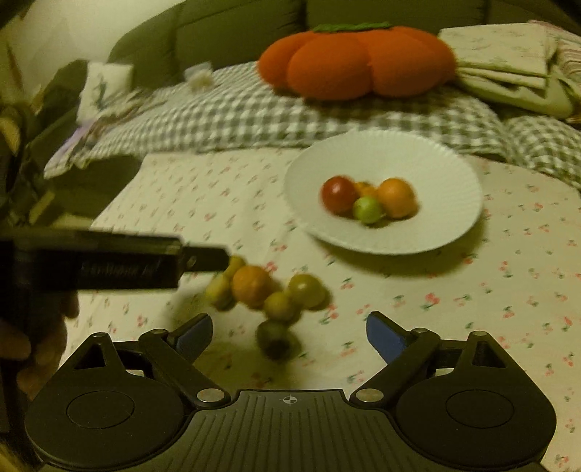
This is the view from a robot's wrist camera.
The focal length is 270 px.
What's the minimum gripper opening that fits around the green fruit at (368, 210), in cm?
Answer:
I'd estimate 2.7 cm.
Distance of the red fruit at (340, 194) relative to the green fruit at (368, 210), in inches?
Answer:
Around 1.2 in, point to point.
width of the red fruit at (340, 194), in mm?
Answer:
It's about 35 mm across.
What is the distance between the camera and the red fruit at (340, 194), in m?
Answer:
Estimated at 0.250 m.
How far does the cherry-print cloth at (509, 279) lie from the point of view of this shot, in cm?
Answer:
It's about 19.6 cm away.
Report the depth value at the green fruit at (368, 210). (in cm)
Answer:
I'd estimate 23.8 cm.
